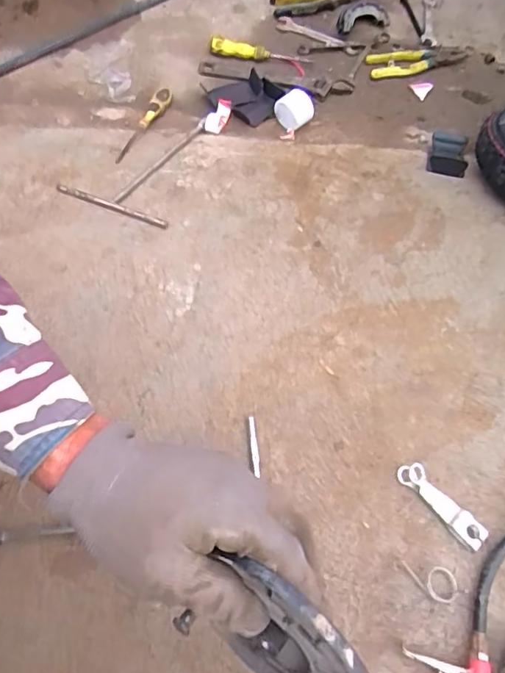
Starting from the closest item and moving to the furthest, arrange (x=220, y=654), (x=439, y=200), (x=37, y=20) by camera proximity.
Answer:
(x=220, y=654) < (x=439, y=200) < (x=37, y=20)

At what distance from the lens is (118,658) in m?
0.455

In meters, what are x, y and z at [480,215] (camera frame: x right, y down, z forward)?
(0.329, -0.176, 0.727)

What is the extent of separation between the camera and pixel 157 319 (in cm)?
63.9

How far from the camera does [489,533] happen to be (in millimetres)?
499

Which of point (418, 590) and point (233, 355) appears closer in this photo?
point (418, 590)

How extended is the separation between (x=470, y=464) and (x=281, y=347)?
0.775 ft

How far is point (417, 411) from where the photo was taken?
22.41 inches

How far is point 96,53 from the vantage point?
960mm

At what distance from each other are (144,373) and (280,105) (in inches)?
21.12

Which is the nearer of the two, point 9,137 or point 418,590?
point 418,590

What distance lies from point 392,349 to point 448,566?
230 mm

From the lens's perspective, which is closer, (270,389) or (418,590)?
(418,590)

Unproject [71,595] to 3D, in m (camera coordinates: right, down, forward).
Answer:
(-0.161, 0.229, 0.481)

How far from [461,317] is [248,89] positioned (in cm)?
57.9

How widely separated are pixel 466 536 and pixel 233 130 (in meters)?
0.721

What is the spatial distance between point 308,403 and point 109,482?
32.2 cm

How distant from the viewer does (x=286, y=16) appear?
98.5 centimetres

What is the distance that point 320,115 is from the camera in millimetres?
886

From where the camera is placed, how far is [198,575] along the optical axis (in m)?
0.277

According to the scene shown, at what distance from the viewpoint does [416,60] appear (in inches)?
36.75

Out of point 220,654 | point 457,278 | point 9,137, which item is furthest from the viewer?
point 9,137

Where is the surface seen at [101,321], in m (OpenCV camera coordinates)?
(-0.191, -0.020, 0.654)
